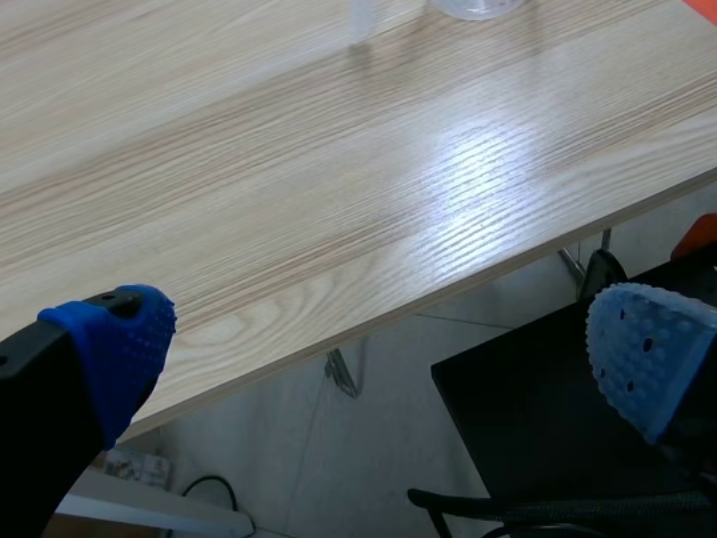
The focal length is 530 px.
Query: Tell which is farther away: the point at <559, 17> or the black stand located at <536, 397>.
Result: The black stand located at <536, 397>
